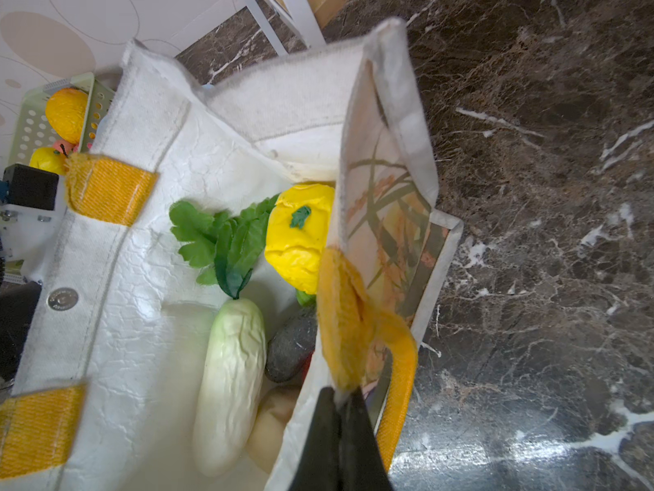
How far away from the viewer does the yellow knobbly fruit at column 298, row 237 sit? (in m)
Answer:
0.154 meters
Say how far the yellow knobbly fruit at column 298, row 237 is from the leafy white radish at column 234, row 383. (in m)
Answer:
0.139 meters
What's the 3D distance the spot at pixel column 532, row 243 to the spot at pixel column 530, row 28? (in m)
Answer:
0.205 meters
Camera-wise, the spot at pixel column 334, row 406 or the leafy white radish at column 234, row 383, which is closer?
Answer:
The spot at pixel column 334, row 406
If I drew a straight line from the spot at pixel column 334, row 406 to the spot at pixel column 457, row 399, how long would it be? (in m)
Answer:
0.219 meters
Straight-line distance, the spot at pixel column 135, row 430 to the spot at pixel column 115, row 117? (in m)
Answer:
0.206 meters
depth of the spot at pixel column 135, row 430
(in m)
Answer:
0.214 meters
